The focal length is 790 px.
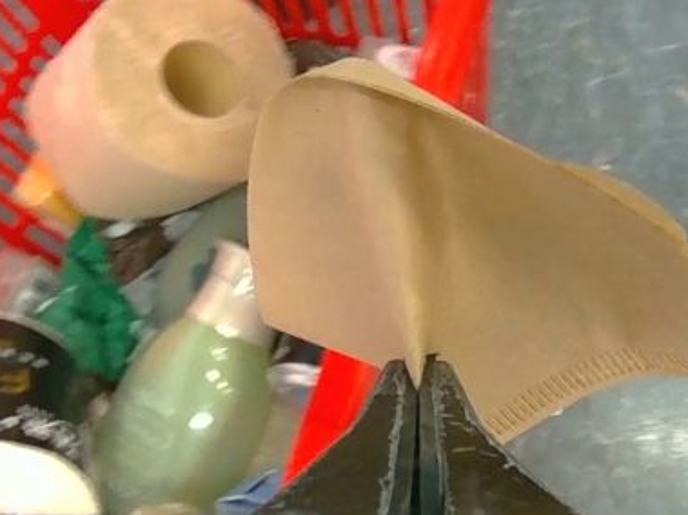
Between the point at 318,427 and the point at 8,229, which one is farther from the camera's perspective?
the point at 8,229

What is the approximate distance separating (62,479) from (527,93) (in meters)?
0.364

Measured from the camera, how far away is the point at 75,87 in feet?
1.286

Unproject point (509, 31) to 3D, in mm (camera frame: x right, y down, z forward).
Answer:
(116, -158, 541)

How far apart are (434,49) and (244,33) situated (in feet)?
0.623

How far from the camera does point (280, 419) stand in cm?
40.3

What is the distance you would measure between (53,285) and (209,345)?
14.0 centimetres

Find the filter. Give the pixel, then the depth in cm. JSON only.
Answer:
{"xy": [483, 265], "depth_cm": 14.1}

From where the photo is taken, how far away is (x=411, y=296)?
139 millimetres

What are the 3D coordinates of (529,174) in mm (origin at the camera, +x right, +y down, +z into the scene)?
(31, -14, 128)

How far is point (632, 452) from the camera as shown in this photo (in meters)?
0.419

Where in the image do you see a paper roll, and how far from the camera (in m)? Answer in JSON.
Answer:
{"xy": [166, 93], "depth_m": 0.394}

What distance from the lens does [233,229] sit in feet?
1.501

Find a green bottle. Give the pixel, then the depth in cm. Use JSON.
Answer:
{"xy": [193, 392], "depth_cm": 39.1}

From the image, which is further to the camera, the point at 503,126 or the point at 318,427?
the point at 503,126

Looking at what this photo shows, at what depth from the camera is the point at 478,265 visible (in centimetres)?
14.1

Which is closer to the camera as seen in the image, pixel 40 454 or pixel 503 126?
pixel 40 454

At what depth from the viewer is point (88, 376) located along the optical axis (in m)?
0.459

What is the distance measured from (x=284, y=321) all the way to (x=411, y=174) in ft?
0.156

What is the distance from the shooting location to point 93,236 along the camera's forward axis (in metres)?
0.483
